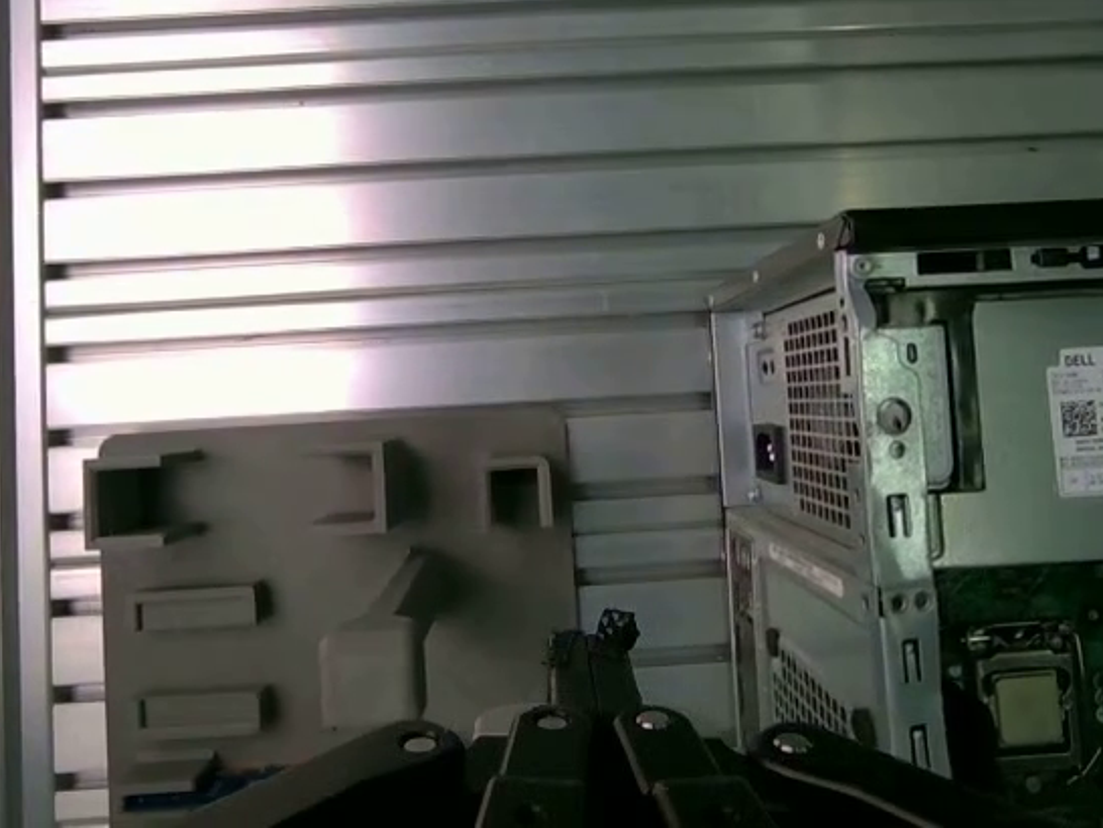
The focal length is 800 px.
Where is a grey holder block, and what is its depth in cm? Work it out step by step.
Pixel: (219, 606)
Endpoints: (131, 613), (264, 605)
Apparent span = sqrt((264 - 131)^2 + (613 - 605)^2) = 133 px
Real span ≈ 5.9 cm
Distance from the camera = focal length * real span / apparent span = 800 * 5.9 / 133 = 35.5 cm
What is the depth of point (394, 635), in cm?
23.3
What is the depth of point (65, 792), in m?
0.37
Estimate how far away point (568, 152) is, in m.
0.39
